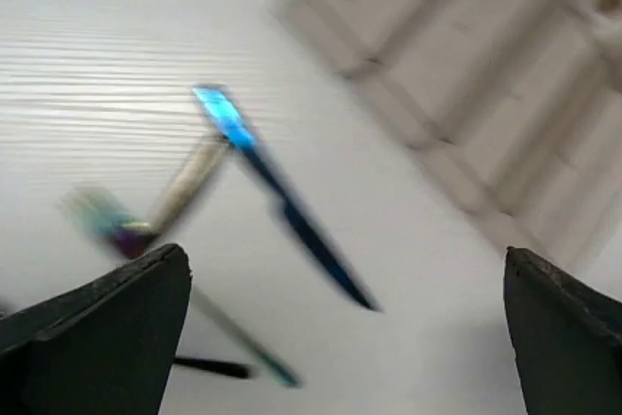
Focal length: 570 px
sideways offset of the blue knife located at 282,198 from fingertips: Left by 5.8 centimetres
